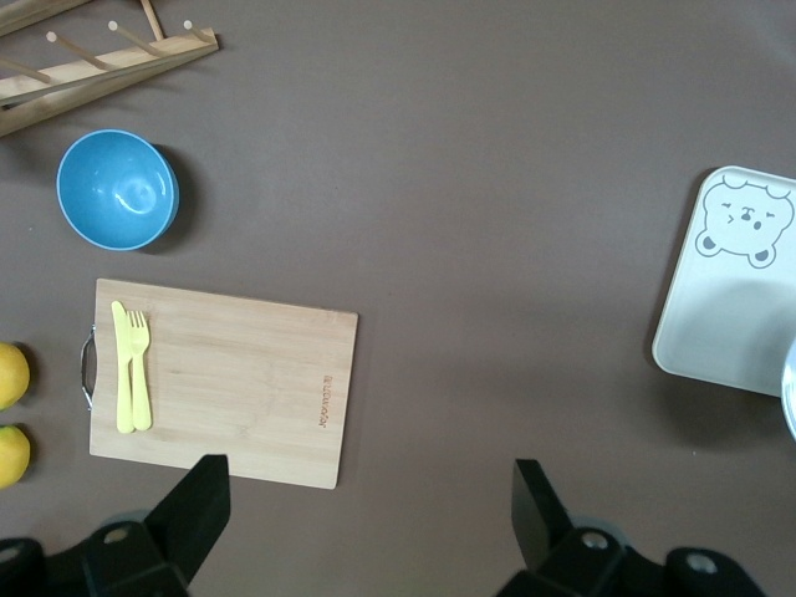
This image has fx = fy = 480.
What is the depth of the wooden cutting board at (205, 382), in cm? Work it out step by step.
True size ≈ 32.5 cm
Edge pixels: (95, 367), (347, 402)
Size in the image = sqrt((347 - 95)^2 + (402 - 367)^2) = 254 px
Depth = focal length * true size / size in the image = 480 * 32.5 / 254 = 61.4 cm
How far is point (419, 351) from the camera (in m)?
0.622
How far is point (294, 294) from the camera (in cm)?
61.0
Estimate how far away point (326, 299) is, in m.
0.611
